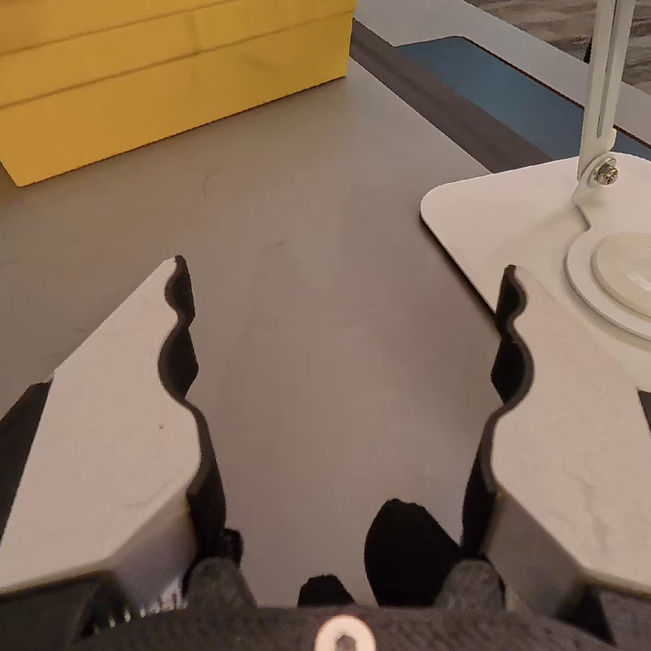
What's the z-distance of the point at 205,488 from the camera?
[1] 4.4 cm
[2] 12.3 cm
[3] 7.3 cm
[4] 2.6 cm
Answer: [3]
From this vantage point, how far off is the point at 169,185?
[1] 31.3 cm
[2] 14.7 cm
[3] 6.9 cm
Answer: [1]
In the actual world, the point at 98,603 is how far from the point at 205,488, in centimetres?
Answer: 1.8 cm.
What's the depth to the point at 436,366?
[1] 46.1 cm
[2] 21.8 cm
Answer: [2]
